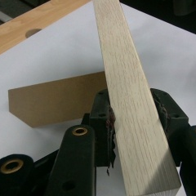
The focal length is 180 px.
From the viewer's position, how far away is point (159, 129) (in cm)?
7.9

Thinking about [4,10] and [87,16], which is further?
[4,10]

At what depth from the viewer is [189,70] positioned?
376 mm

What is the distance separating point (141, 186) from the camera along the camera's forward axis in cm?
6.9

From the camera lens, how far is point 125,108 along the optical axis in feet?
0.30

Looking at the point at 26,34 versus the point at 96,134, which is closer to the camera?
the point at 96,134

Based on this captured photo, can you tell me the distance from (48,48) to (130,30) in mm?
211

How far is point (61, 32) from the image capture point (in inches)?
16.15

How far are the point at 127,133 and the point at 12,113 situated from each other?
0.23 meters

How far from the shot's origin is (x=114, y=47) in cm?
13.3

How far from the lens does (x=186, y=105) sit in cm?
31.6

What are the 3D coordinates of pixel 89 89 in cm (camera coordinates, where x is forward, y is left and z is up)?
(23.9, 1.1, 1.1)

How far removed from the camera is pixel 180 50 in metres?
0.42

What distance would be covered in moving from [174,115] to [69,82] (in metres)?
0.18

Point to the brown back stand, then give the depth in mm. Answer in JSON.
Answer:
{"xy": [55, 101], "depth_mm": 248}

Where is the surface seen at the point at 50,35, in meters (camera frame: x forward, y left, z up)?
(0.401, 0.102, 0.138)

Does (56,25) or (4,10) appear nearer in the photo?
(56,25)

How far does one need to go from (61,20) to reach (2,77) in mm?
208
